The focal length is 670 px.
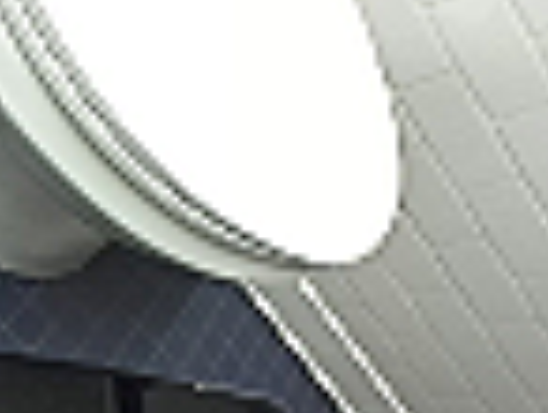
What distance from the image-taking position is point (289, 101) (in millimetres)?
621

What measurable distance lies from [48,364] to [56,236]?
21.5 cm

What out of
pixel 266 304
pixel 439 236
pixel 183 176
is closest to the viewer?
pixel 183 176

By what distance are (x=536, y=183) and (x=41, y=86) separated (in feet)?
2.012

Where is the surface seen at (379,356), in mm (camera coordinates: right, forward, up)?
(175, 1185, -258)

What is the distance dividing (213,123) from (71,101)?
123mm

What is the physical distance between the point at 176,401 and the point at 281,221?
23.0cm

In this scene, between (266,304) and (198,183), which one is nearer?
(198,183)

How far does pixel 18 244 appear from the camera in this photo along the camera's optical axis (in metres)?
0.813

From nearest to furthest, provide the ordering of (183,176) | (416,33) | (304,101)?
(183,176)
(304,101)
(416,33)

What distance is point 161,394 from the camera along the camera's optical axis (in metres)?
0.655

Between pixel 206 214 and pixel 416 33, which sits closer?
pixel 206 214

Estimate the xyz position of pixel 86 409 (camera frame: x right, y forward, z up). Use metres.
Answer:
(-0.186, 0.638, -0.202)

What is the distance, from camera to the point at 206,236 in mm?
560

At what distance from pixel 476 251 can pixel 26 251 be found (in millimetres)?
600

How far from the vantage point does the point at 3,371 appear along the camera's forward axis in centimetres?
59.3

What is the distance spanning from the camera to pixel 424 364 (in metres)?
1.154

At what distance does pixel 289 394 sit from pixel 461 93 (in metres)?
0.615

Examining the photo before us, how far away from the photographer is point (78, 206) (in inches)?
21.52

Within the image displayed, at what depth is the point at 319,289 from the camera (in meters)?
1.146

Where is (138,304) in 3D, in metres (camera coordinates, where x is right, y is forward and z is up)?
(-0.206, 1.001, -0.148)

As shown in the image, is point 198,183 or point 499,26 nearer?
point 198,183

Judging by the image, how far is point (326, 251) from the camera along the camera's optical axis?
1.998 feet
